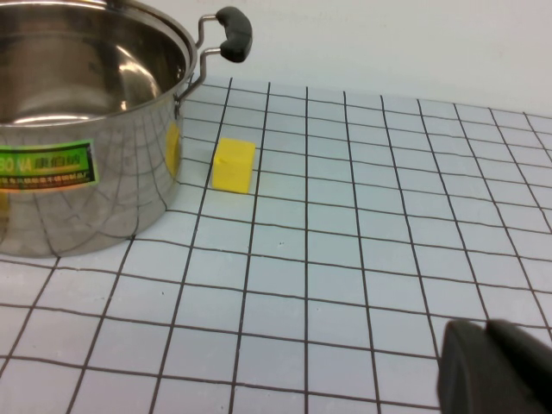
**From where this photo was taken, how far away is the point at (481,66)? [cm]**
Approx. 71.7 centimetres

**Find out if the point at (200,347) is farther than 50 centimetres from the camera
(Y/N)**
N

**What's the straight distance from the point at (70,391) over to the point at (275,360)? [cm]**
Approx. 14.1 centimetres

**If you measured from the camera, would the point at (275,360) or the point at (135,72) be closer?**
The point at (275,360)

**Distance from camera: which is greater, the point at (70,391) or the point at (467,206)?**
The point at (467,206)

